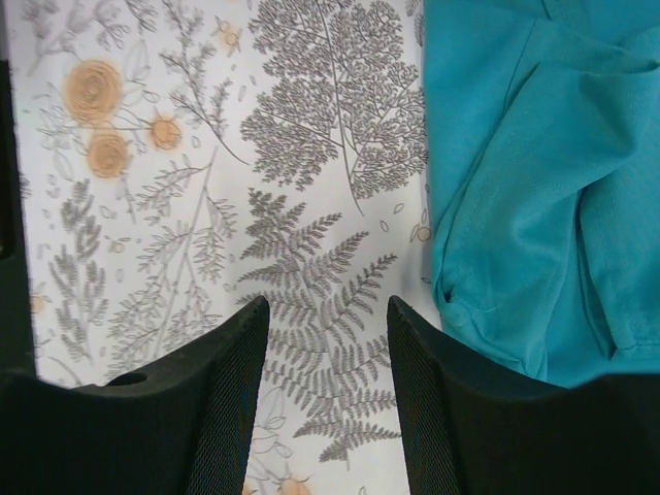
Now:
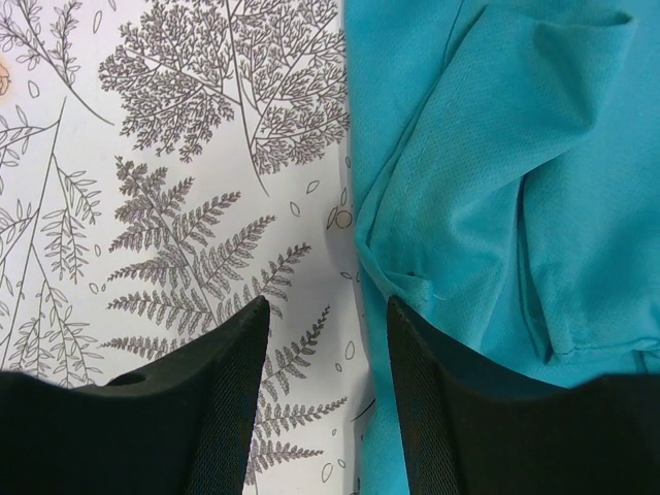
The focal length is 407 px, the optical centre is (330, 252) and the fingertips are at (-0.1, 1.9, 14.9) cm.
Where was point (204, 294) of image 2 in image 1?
[311, 294]
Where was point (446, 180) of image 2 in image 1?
[508, 198]
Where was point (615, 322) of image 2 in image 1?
out of view
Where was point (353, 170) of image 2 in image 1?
[431, 195]
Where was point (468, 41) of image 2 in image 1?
[524, 91]
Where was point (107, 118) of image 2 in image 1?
[245, 160]
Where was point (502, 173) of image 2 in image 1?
[556, 191]
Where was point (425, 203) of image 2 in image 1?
[491, 217]
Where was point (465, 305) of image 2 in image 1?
[529, 304]
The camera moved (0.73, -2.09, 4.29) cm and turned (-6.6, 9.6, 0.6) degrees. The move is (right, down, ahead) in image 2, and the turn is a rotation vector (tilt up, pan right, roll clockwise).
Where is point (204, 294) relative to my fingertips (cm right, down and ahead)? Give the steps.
Match in image 1: (311, 294)
Lens distortion: small
Corrected for the turn = (311, 294) rotated by (6.6, -9.6, -0.6) degrees = (242, 248)
Disparity in y = 248 - 294 = -46 px
Pixels from centre = 248 - 252 = -4 px
Depth = (focal length * move down - pixels from centre * move ahead) / disparity = (407 * (-2.09) - (-4) * 4.29) / (-46) = (-850.63 - (-17.16)) / (-46) = -833.47 / (-46) = 18.1 cm
Right of the camera = (x - centre x) * depth / focal length = (204 - 330) * 18.1 / 407 = -5.6 cm
Down from the camera = (y - centre y) * depth / focal length = (294 - 252) * 18.1 / 407 = 1.9 cm
Offset = (right, down, depth) - fingertips = (-5.6, 1.9, 18.1) - (-0.1, 1.9, 14.9) = (-5.5, 0.0, 3.2) cm
Between the fingers? no
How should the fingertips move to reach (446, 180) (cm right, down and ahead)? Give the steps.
Match in image 1: (508, 198)
Lens distortion: small
Corrected for the turn = (508, 198) rotated by (6.6, -9.6, -0.6) degrees = (434, 152)
Disparity in y = 152 - 180 = -28 px
Pixels from centre = 152 - 252 = -100 px
Depth = (focal length * move down - pixels from centre * move ahead) / disparity = (407 * (-2.09) - (-100) * 4.29) / (-28) = (-850.63 - (-429)) / (-28) = -421.63 / (-28) = 15.1 cm
Right of the camera = (x - centre x) * depth / focal length = (446 - 330) * 15.1 / 407 = 4.3 cm
Down from the camera = (y - centre y) * depth / focal length = (180 - 252) * 15.1 / 407 = -2.7 cm
Offset = (right, down, depth) - fingertips = (4.3, -2.7, 15.1) - (-0.1, 1.9, 14.9) = (4.4, -4.6, 0.2) cm
Between the fingers? no
